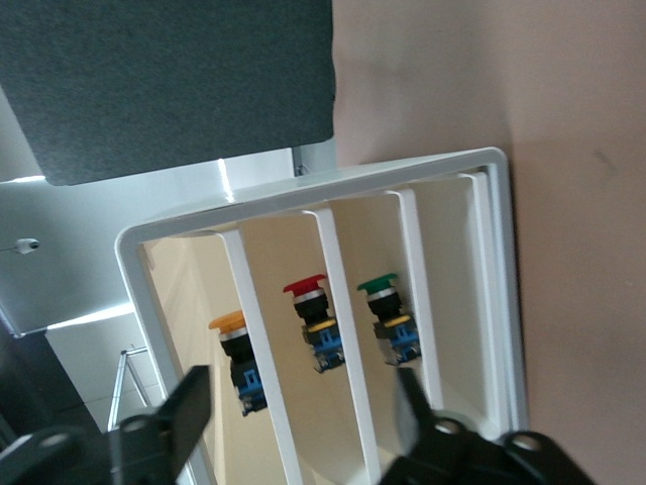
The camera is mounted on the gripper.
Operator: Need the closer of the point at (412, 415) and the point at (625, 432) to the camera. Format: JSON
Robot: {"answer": "point at (412, 415)"}
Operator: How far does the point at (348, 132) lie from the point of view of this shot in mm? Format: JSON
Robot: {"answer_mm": 649}
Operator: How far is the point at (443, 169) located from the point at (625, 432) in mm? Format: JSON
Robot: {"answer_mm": 220}
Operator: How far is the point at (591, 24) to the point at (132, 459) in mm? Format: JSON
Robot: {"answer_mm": 302}
